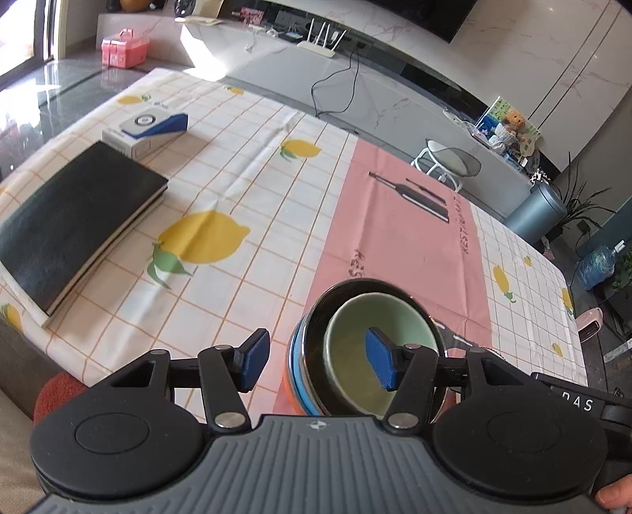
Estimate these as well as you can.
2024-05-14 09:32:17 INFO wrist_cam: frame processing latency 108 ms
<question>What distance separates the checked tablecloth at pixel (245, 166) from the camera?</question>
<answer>39.0 centimetres</answer>
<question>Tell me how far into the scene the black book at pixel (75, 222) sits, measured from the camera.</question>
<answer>22.6 centimetres</answer>
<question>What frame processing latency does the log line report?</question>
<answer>108 ms</answer>
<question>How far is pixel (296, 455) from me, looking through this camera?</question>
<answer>4.9 centimetres</answer>
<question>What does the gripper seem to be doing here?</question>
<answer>Handling a stack of bowls</answer>
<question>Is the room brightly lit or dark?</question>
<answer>Brightly lit, apparently by daylight</answer>
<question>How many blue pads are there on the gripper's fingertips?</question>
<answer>Two</answer>
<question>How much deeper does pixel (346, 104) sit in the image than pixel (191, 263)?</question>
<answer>112.2 centimetres</answer>
